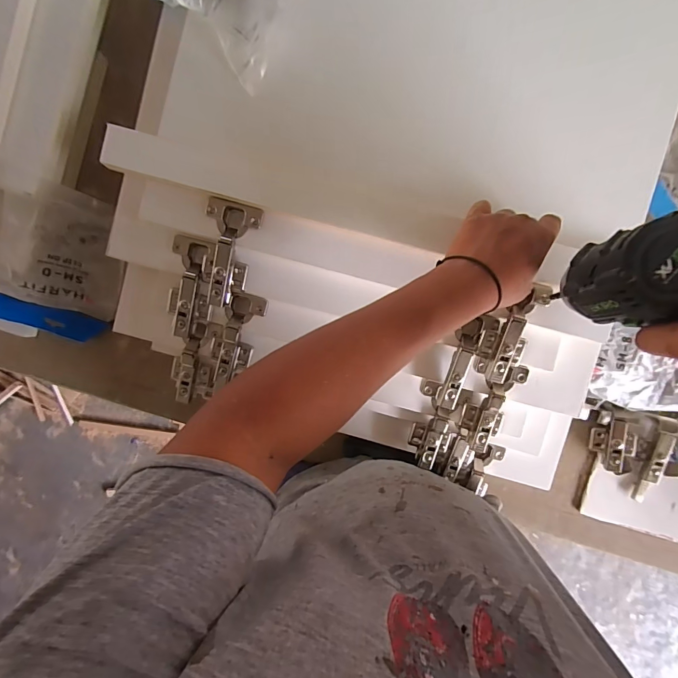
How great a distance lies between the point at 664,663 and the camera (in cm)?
139.6

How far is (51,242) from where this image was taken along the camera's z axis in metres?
0.45

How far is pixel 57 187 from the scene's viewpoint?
44.6 cm

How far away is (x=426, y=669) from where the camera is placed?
17.9 centimetres

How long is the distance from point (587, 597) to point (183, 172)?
5.985 ft

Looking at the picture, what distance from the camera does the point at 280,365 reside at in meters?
0.26

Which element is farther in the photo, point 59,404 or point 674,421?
point 59,404

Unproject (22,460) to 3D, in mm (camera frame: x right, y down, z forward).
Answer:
(-1165, 452, 1346)

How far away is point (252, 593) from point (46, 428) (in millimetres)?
1515

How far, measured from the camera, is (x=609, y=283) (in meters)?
0.27

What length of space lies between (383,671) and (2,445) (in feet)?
5.69

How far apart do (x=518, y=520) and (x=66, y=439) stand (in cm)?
151.0

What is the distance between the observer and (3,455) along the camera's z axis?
134.0 cm

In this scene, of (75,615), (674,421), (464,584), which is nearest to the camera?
(75,615)

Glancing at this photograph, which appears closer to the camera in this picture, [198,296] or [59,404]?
[198,296]

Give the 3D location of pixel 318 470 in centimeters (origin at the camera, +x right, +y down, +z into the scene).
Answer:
(-2.9, 17.9, 50.7)

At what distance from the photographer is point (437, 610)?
9.23 inches

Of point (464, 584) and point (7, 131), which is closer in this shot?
point (464, 584)

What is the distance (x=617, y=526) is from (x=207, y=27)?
794 millimetres

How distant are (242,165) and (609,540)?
2.274ft

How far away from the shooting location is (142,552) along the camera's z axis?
0.18 metres

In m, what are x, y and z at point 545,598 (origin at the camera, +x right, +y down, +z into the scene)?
(0.140, 0.178, 0.259)

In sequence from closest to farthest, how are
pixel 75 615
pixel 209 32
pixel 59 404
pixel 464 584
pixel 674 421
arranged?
1. pixel 75 615
2. pixel 464 584
3. pixel 209 32
4. pixel 674 421
5. pixel 59 404
